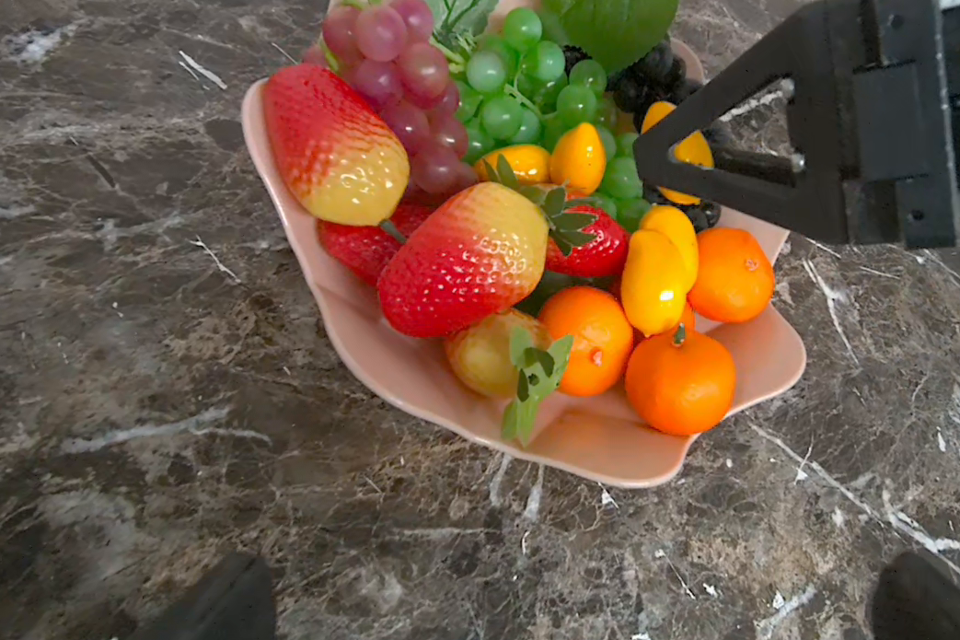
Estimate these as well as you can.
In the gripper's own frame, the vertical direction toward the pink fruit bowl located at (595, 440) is down.
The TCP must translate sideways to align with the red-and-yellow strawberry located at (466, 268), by 32 mm to the left.
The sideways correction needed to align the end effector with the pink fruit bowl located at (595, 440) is 10 mm to the right.
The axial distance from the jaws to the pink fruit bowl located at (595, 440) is 109 mm.
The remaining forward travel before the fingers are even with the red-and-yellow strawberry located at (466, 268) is 114 mm.
